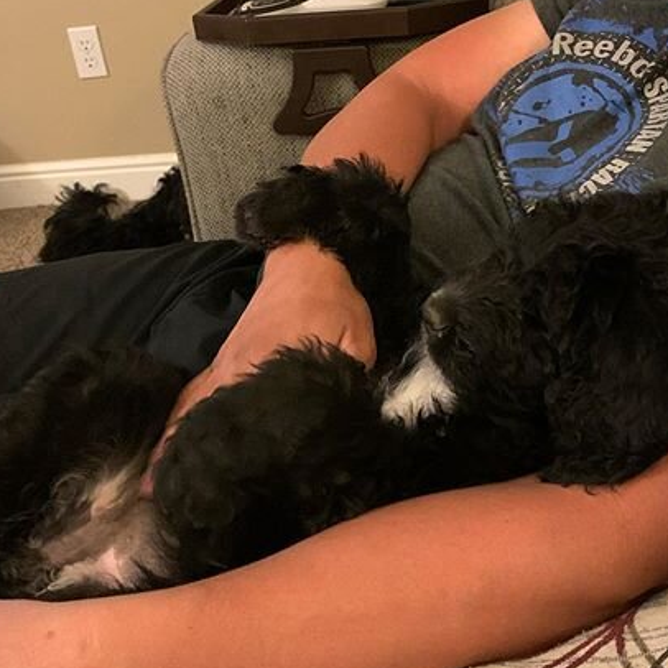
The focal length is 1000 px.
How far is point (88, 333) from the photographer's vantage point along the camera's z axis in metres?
1.28

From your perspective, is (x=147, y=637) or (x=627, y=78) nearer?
(x=147, y=637)

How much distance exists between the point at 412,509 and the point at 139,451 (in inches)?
14.6

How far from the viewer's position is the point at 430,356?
3.48 feet

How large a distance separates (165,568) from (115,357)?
266 mm

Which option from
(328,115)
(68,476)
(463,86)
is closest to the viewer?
(68,476)

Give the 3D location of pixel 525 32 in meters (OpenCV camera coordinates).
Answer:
(0.28, -0.45, 1.50)

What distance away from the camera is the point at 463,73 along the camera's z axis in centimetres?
151

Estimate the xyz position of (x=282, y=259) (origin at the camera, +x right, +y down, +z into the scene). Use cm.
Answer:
(-6, -9, 119)

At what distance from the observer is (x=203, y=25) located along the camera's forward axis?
6.00 feet

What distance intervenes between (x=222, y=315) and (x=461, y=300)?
35 cm

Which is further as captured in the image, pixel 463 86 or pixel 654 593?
pixel 463 86

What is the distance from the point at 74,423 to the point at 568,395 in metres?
0.52

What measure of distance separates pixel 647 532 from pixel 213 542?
1.27 ft

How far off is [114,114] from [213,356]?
2.07 metres

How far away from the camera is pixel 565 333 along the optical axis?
3.01ft

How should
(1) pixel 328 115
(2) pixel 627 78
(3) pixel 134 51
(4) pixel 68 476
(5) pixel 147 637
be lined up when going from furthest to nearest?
1. (3) pixel 134 51
2. (1) pixel 328 115
3. (2) pixel 627 78
4. (4) pixel 68 476
5. (5) pixel 147 637

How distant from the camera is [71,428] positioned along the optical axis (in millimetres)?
1077

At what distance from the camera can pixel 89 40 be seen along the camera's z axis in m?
2.96

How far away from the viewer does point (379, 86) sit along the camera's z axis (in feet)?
4.80

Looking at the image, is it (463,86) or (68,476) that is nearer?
(68,476)

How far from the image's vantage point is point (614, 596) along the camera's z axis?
31.5 inches

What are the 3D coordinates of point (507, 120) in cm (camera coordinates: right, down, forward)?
(23, -28, 135)
